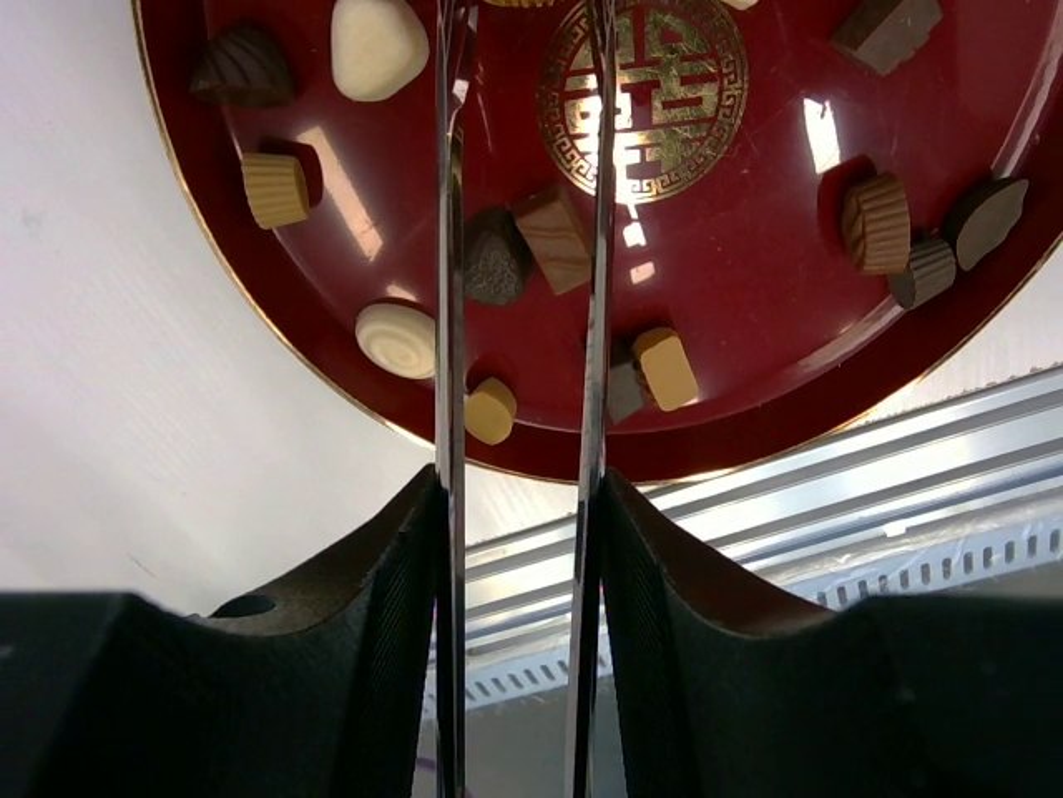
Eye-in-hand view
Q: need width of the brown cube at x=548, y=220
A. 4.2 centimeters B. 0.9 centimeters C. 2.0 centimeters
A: C.
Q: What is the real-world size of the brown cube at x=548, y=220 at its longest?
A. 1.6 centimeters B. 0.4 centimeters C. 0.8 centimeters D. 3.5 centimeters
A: D.
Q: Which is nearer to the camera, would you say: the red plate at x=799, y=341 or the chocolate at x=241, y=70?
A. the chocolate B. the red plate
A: A.
